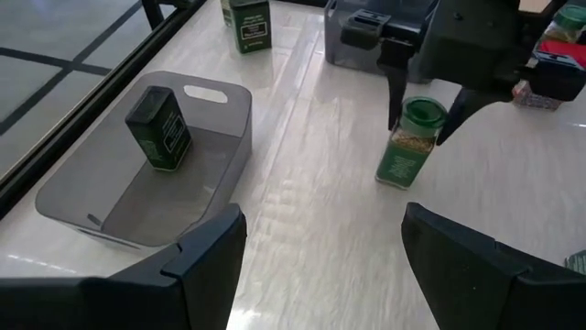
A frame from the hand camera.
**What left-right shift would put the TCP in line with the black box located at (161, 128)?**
0.169 m to the left.

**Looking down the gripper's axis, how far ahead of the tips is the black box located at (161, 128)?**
Roughly 0.246 m.

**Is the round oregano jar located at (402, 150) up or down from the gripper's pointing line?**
Down.

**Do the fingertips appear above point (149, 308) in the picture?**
Yes.

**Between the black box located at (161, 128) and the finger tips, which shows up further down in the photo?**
The finger tips.

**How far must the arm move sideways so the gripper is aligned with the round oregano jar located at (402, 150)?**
0.106 m to the right.

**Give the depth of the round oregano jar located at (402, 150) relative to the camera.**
Roughly 0.323 m.

